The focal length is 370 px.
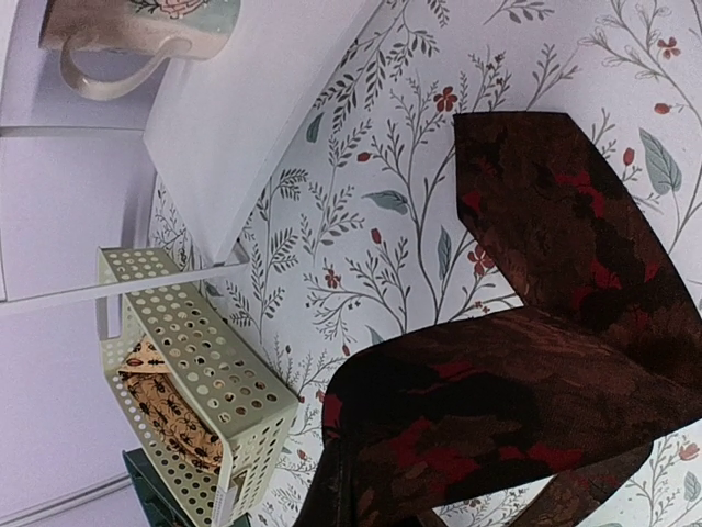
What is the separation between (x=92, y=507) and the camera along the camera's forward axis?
58.5 centimetres

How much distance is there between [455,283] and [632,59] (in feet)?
0.507

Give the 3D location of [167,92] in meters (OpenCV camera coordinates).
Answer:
(-0.181, -0.164, 0.309)

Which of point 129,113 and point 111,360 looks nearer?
point 129,113

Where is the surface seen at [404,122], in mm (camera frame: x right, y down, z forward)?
(30, -82, 210)

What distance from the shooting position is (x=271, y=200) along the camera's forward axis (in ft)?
0.937

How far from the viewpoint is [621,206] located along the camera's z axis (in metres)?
0.141

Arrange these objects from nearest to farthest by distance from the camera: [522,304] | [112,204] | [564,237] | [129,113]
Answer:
[564,237], [522,304], [129,113], [112,204]

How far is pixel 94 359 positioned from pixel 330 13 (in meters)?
0.598

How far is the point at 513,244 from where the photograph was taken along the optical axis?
0.578 ft

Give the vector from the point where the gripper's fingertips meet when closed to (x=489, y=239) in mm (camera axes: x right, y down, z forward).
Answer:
(69, -63, 91)

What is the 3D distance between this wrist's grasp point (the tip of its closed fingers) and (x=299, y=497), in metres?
0.299

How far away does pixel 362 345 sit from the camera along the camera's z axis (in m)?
0.248

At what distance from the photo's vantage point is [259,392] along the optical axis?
27.9 cm

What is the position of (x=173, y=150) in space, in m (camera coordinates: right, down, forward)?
(-0.164, -0.101, 0.306)

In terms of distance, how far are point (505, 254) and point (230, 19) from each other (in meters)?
0.252

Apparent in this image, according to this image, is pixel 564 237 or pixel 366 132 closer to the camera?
pixel 564 237

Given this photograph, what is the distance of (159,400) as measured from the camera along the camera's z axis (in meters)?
0.424

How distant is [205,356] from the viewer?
28.7cm

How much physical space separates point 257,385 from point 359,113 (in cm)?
22.0

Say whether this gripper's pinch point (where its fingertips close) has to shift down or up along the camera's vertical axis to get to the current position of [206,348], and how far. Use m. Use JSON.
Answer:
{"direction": "down", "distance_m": 0.022}

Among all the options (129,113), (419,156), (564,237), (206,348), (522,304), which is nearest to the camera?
(564,237)

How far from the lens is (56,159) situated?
0.327 meters

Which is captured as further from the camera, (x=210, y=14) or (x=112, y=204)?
(x=112, y=204)

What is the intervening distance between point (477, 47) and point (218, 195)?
205 millimetres

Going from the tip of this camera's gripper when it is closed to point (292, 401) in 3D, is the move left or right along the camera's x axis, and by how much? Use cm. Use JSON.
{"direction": "left", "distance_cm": 5.1}

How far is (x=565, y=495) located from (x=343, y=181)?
0.790ft
